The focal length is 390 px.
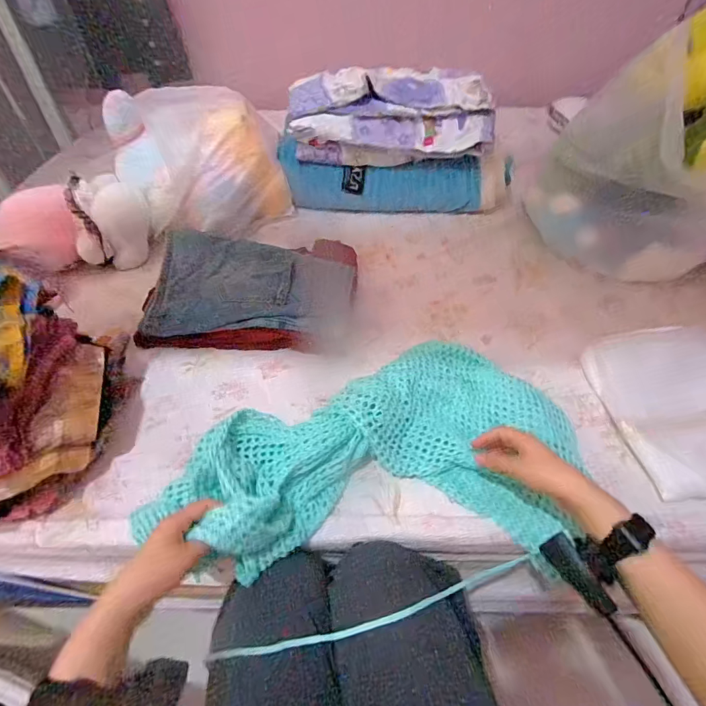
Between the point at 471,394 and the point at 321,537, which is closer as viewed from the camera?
the point at 321,537

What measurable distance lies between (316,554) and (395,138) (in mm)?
798

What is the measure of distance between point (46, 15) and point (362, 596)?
5.653 ft

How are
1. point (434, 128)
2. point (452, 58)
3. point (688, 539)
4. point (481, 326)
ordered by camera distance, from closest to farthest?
point (688, 539), point (481, 326), point (434, 128), point (452, 58)

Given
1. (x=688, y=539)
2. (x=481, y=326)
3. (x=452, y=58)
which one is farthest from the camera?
(x=452, y=58)

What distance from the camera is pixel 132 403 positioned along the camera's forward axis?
0.592 metres

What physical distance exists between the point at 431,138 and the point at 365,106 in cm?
15.0

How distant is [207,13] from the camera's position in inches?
47.81

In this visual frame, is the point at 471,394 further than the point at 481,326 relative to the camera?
No

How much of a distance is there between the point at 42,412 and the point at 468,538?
0.521m

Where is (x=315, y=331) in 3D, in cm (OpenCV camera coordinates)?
(-6.2, -3.6, 64.6)

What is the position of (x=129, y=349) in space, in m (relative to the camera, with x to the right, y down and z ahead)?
(-0.372, -0.006, 0.647)

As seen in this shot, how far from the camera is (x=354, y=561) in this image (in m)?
0.461

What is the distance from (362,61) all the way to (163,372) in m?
1.221

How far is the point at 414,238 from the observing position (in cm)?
87.4

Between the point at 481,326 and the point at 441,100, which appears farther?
the point at 441,100

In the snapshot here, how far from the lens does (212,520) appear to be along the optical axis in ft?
1.261

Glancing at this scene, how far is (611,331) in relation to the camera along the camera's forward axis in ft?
2.653

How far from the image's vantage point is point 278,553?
0.433 metres

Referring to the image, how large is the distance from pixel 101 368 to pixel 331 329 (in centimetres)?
33.3

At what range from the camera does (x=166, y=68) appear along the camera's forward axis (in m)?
1.284

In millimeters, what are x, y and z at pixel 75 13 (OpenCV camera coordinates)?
(-829, -1016, 1162)

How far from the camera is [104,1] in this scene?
1154mm
